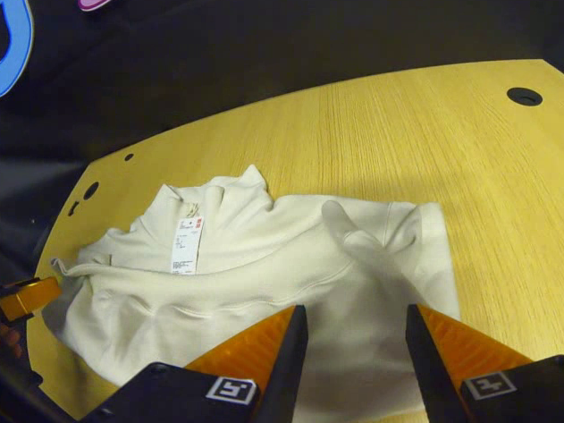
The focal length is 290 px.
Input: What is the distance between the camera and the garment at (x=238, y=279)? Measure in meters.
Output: 0.268 m.
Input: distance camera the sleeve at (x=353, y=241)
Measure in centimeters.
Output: 22.7 cm.
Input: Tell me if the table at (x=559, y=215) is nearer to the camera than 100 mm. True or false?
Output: False.
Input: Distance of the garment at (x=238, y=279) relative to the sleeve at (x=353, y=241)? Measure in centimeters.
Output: 11.8 cm.
